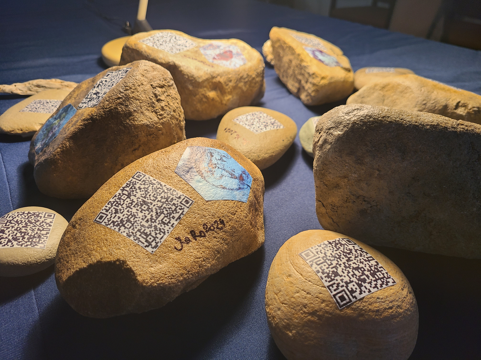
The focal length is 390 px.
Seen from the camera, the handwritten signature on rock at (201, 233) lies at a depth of 25.5 cm.
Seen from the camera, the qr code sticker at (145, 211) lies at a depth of 25.4 cm.
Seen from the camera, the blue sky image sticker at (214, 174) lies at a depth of 28.2 cm.
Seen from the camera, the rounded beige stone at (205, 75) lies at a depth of 42.4 cm.
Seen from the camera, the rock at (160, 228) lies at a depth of 24.9 cm.
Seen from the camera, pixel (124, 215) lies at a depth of 25.3 cm.
